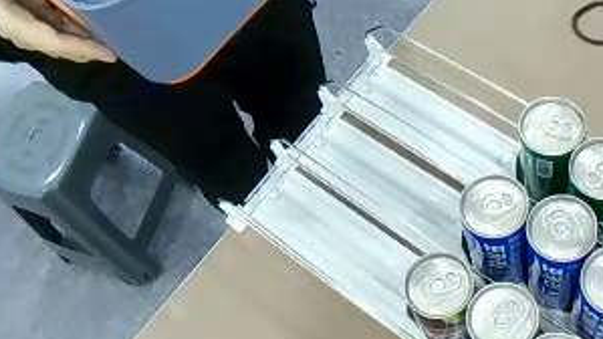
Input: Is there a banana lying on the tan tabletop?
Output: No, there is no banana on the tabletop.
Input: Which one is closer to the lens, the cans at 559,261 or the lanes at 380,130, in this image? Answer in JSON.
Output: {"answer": "cans"}
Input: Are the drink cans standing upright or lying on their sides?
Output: Standing upright
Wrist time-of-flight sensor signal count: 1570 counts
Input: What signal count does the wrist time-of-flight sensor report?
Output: 1570 counts
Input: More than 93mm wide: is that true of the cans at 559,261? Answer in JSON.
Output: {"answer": false}
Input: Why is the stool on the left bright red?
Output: The stool on the left is not red; it is a dull grey-green.
